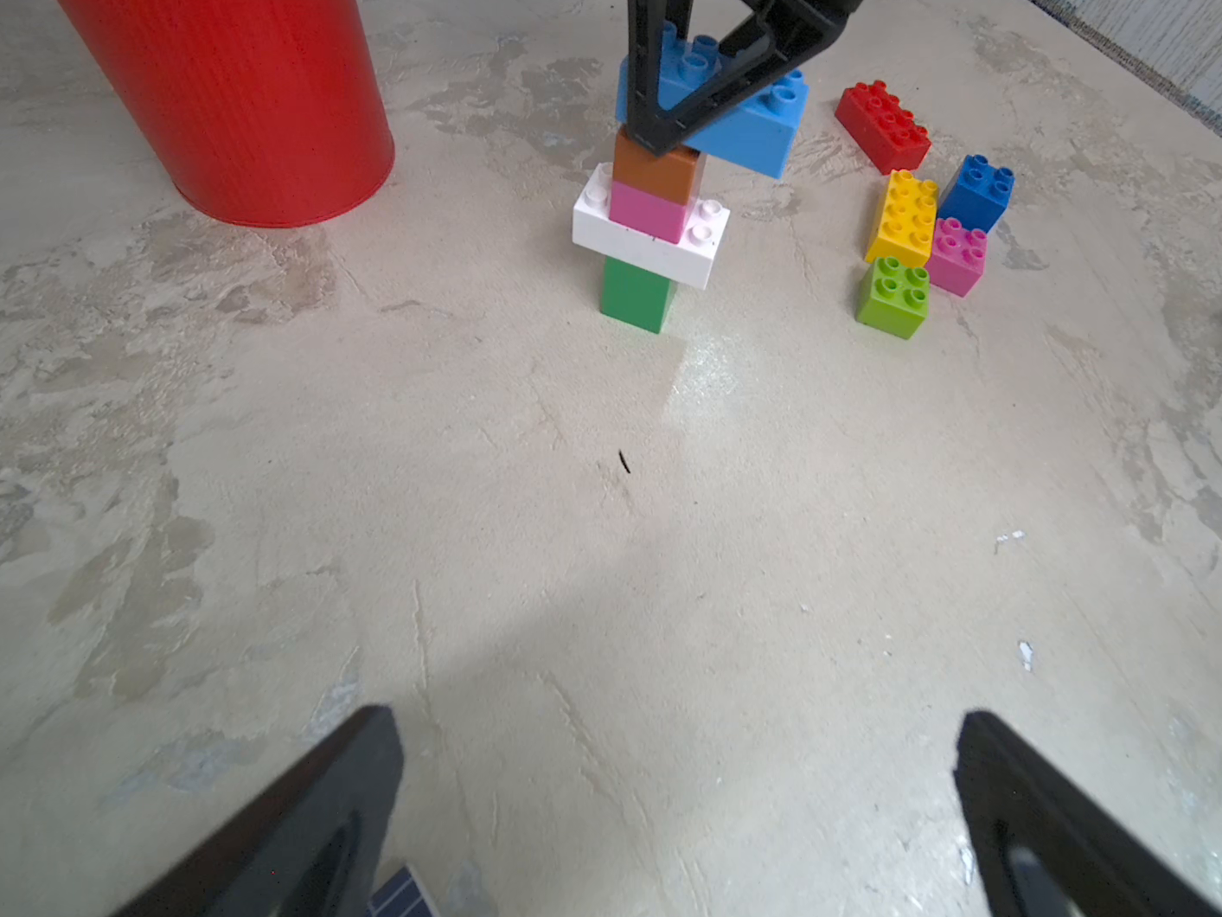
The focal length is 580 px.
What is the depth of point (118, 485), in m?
0.219
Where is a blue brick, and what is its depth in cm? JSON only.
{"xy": [979, 189], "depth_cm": 35.0}
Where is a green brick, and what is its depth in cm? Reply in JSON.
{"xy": [892, 311], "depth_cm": 31.2}
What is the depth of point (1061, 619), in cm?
25.6
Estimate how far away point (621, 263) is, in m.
0.267
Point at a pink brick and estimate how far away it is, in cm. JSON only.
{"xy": [956, 264], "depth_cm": 33.6}
